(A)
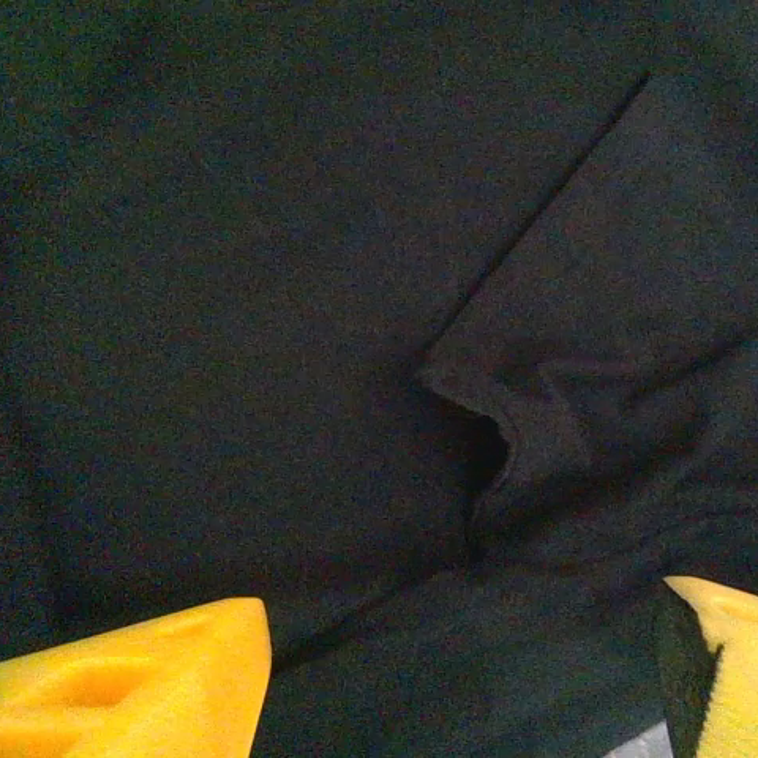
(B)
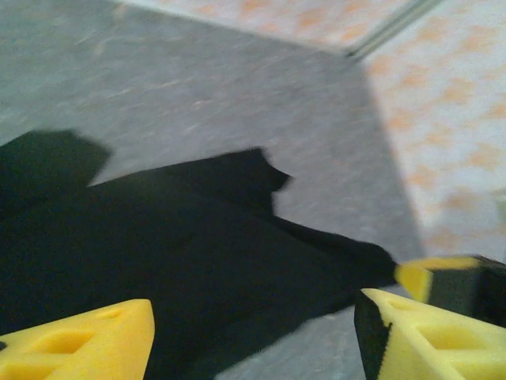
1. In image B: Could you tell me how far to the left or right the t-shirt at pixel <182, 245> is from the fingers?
83 mm to the left
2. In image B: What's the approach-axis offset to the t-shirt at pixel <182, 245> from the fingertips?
229 mm
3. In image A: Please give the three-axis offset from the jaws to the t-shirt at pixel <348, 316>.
36 mm to the left, 3 mm up, 121 mm forward
